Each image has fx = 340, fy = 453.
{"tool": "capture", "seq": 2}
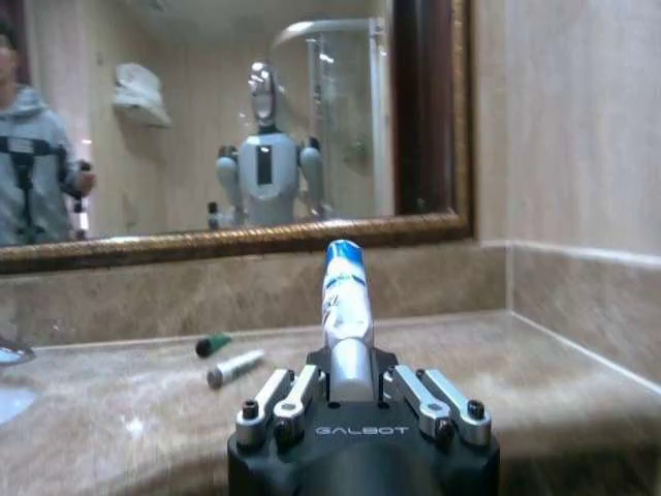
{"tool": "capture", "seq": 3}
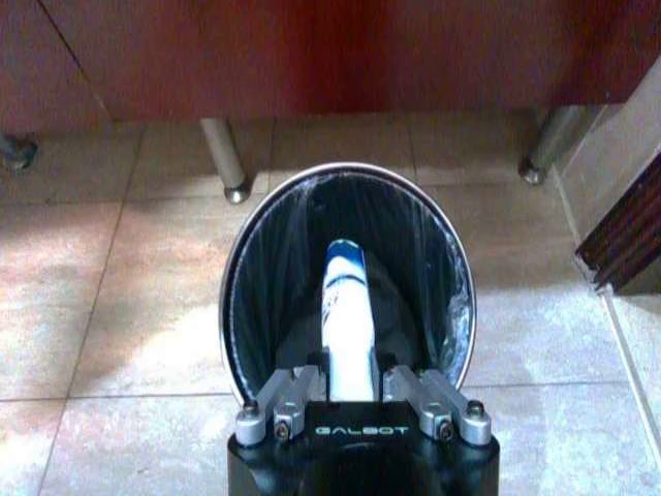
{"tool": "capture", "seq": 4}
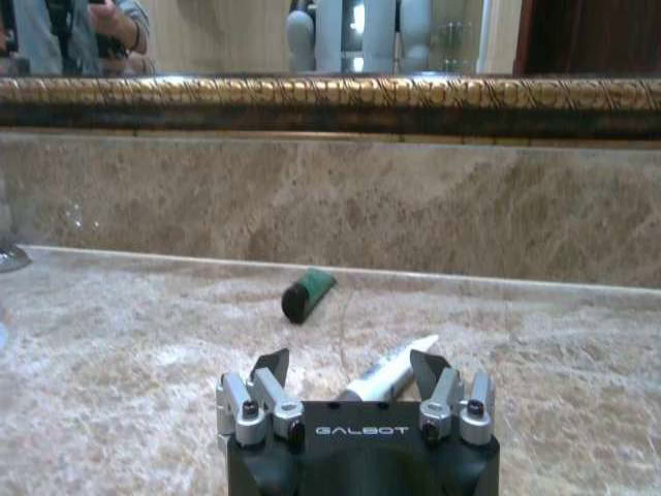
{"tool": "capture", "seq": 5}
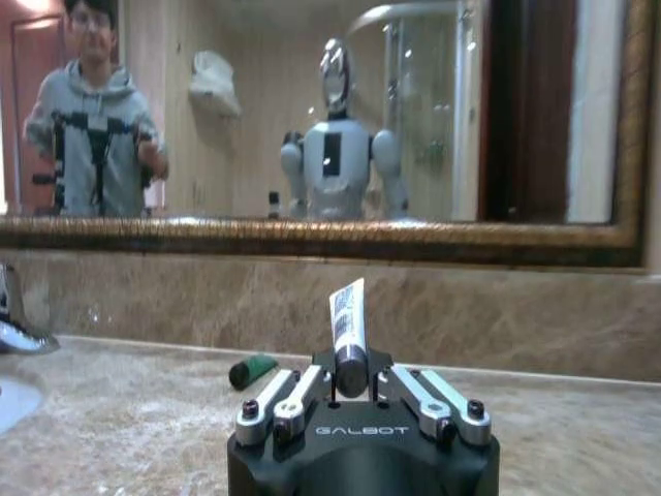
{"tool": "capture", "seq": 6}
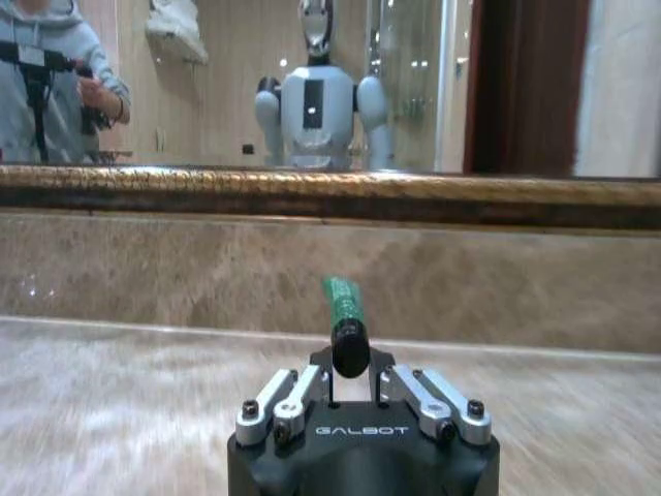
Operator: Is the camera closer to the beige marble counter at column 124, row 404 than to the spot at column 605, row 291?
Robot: Yep.
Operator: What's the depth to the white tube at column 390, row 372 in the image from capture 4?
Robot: Approx. 23.4 cm.
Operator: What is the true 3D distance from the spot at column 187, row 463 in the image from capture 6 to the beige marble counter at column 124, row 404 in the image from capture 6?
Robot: Approx. 11.4 cm.
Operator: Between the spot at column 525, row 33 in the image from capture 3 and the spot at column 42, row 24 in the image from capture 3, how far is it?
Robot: Approx. 59.1 cm.
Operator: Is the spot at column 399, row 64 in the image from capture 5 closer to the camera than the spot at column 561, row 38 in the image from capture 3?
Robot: Nope.
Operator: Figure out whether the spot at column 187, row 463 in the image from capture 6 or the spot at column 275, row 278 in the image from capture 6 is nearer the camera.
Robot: The spot at column 187, row 463 in the image from capture 6.
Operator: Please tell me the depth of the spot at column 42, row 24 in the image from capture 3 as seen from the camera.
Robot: Approx. 40.0 cm.
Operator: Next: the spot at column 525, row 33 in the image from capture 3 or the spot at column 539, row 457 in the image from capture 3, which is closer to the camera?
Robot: The spot at column 525, row 33 in the image from capture 3.
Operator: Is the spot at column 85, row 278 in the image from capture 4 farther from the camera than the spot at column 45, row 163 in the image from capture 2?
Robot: Nope.
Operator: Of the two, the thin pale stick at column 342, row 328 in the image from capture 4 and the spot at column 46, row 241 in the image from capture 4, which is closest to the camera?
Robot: The thin pale stick at column 342, row 328 in the image from capture 4.
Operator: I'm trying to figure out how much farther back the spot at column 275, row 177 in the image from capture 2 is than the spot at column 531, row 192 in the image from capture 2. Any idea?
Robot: Approx. 85.1 cm.
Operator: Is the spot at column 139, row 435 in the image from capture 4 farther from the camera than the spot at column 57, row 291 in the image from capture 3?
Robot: Nope.
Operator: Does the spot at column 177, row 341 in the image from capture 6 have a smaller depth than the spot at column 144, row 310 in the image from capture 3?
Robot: Yep.
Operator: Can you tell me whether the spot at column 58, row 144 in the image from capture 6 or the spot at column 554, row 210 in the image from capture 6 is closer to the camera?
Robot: The spot at column 554, row 210 in the image from capture 6.
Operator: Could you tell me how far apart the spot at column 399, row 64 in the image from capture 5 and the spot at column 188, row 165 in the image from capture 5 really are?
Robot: Approx. 156.3 cm.
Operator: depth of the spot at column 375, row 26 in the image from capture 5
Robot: Approx. 226.1 cm.
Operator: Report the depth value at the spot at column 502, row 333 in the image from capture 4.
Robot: Approx. 31.4 cm.
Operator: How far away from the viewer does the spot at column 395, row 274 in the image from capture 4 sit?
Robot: Approx. 43.1 cm.
